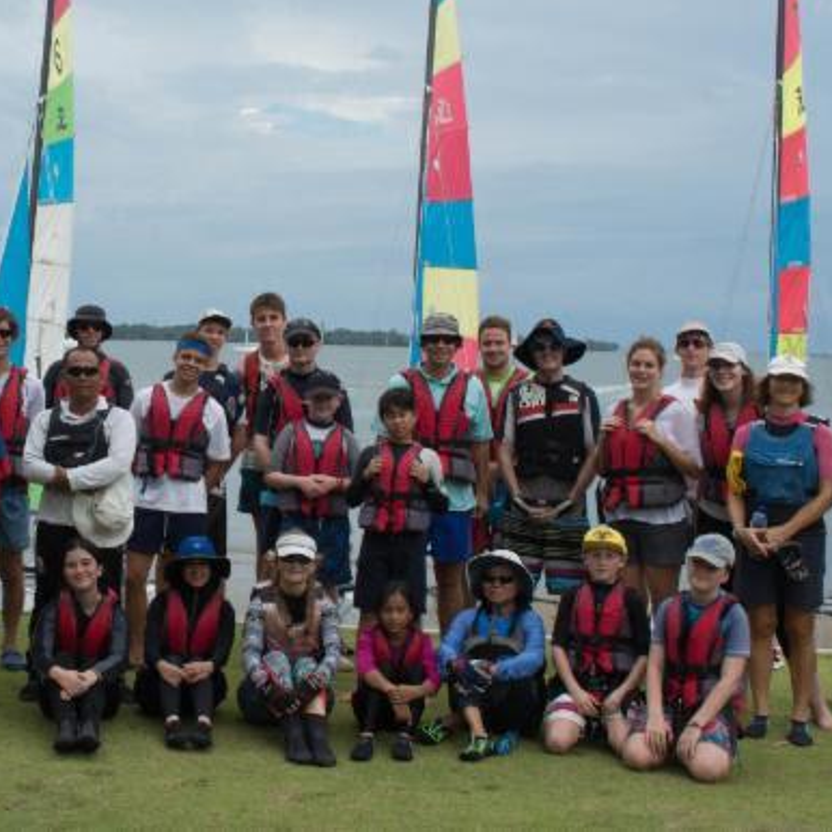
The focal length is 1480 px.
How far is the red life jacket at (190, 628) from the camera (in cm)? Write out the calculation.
Opposite edges: (180, 592), (181, 663)
Real size ≈ 28.0 cm
Size in pixels = √((181 − 180)² + (663 − 592)²) = 71 px
Depth = focal length × real size ÷ size in pixels = 1480 × 28.0 ÷ 71 = 583.7 cm
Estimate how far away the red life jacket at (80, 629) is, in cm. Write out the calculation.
Opposite edges: (72, 595), (73, 665)
Real size ≈ 27.6 cm
Size in pixels = √((73 − 72)² + (665 − 595)²) = 70 px
Depth = focal length × real size ÷ size in pixels = 1480 × 27.6 ÷ 70 = 583.5 cm
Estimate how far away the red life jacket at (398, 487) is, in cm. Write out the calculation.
Opposite edges: (391, 442), (391, 533)
Real size ≈ 37.7 cm
Size in pixels = 533 − 442 = 91 px
Depth = focal length × real size ÷ size in pixels = 1480 × 37.7 ÷ 91 = 613.1 cm
